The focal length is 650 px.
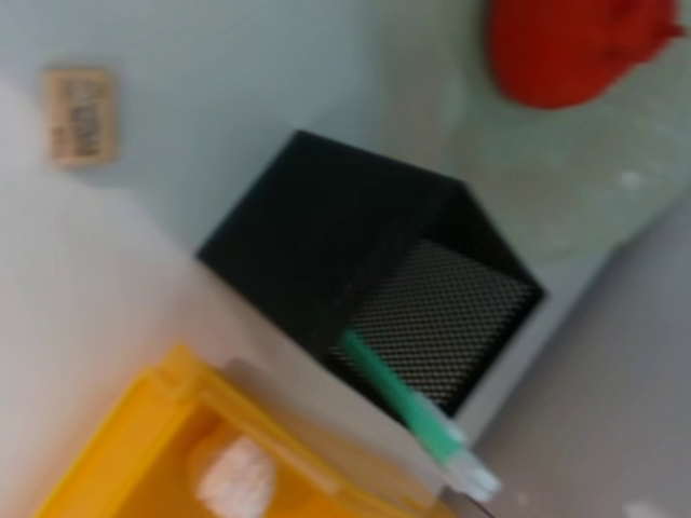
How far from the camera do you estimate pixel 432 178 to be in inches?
8.33

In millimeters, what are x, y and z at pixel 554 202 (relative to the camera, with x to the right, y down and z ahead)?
(112, -32, 364)

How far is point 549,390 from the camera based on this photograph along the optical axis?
43.9 centimetres

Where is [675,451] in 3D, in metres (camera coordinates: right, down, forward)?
(0.180, 0.107, 0.368)

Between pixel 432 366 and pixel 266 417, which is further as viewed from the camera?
pixel 432 366

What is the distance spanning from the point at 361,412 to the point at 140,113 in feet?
0.66

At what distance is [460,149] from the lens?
33.8 cm

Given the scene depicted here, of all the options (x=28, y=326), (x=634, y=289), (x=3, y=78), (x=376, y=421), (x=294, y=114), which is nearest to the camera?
(x=3, y=78)

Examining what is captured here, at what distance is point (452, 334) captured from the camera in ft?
0.85

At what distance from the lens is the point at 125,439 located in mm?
244

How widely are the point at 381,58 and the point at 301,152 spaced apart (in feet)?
0.21

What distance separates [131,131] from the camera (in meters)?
0.25

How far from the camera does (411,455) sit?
1.322ft

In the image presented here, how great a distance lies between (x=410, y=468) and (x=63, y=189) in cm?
26.6

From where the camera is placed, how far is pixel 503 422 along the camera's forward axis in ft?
1.48

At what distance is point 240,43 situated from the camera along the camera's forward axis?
0.26 metres

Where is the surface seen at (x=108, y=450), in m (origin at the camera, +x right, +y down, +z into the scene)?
(-0.092, 0.071, 0.248)

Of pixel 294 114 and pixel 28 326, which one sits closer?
pixel 28 326

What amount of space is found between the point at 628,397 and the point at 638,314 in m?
0.06

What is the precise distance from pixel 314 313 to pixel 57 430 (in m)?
0.14

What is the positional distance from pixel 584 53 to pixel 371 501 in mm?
210

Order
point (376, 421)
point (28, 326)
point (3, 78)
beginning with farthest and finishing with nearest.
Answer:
point (376, 421)
point (28, 326)
point (3, 78)

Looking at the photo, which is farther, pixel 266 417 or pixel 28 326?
pixel 28 326
